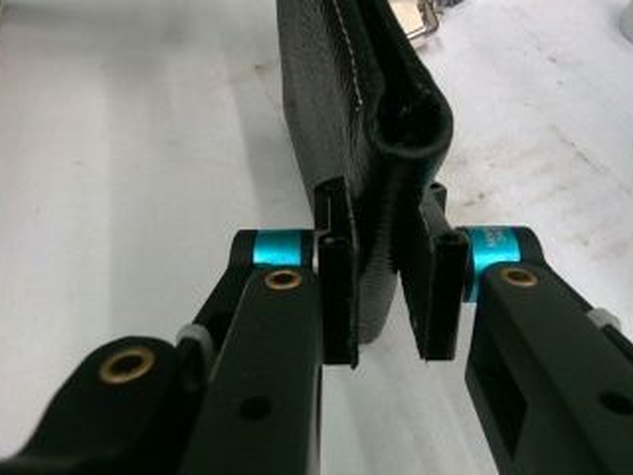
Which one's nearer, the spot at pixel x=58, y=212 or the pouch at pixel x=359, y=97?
pouch at pixel x=359, y=97
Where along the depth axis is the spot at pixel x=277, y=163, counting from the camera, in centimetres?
19.5
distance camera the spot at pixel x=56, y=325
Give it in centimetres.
15.7
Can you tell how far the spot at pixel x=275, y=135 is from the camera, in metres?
0.205
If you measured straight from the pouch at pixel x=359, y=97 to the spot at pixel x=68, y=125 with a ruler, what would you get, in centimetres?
19.2
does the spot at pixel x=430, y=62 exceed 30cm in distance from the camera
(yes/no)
no
